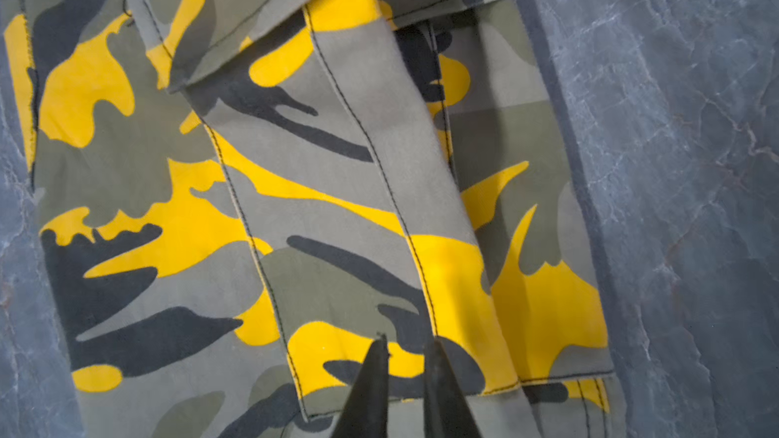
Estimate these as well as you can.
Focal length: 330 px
In the left-right direction, how far is the cloth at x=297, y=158 from the fingers? Left 42 mm
Determine the axial distance between the fingertips and the cloth. 66 mm
